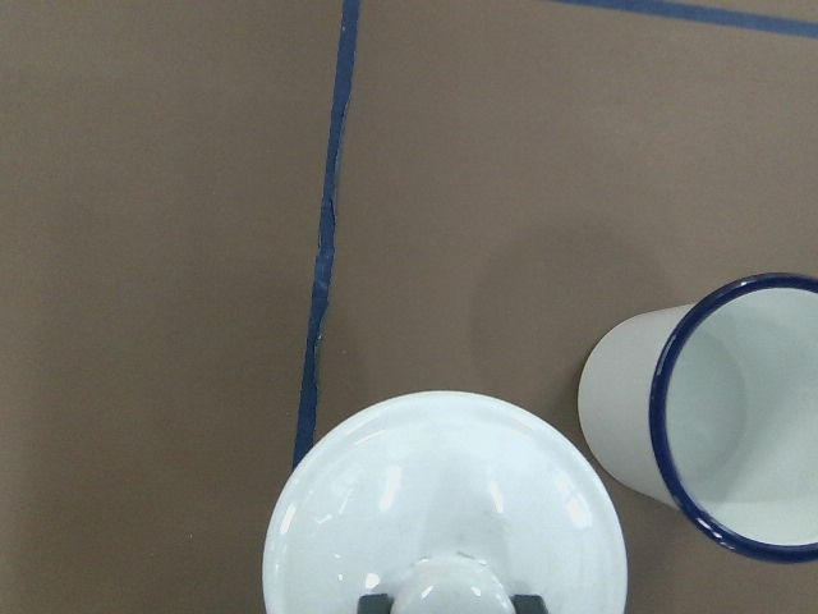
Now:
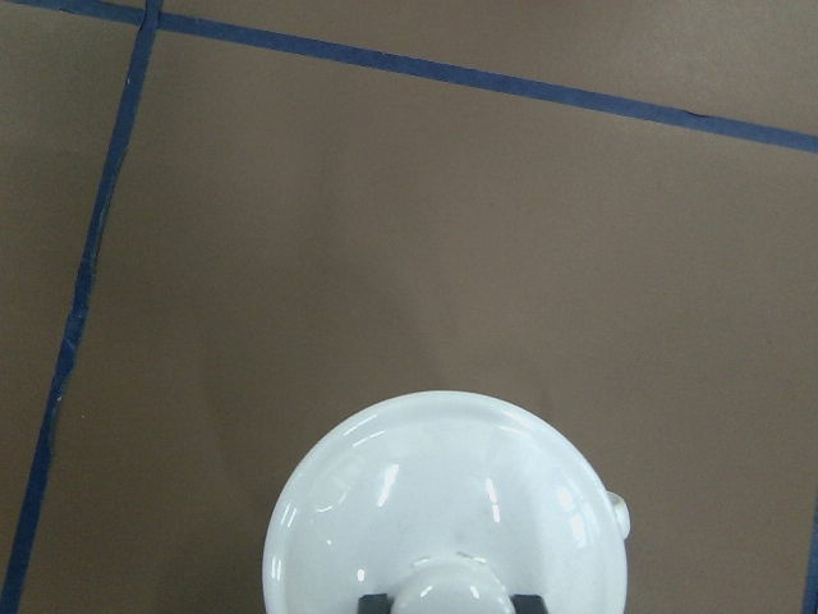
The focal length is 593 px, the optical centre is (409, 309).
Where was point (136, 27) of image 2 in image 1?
out of view
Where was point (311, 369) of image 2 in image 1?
[551, 286]
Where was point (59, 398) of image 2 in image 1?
[318, 337]
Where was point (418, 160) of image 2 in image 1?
[623, 86]
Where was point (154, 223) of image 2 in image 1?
[387, 163]
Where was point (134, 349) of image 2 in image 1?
[385, 284]
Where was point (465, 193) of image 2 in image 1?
[669, 114]
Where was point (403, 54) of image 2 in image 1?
out of view
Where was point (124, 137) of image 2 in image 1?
[347, 83]
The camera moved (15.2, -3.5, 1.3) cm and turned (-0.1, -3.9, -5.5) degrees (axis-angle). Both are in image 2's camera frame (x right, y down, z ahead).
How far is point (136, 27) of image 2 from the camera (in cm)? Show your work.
Same point in image 1: out of view, so can't triangulate
Estimated depth ≈ 32.2 cm
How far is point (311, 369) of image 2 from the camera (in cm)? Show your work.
Same point in image 1: (551, 286)
Lens distortion: small
Without the rotation = (551, 286) rotated by (0.1, 3.9, 5.5) degrees = (596, 300)
Parallax in x = 596 - 311 = 285 px
Pixels from centre = 596 - 409 = 187 px
Depth = (focal length · move right - pixels from centre · move ahead) / parallax = (593 · 15.2 - 187 · 1.3) / 285 = (9013.6 - 243.1) / 285 = 8770.5 / 285 = 30.8 cm
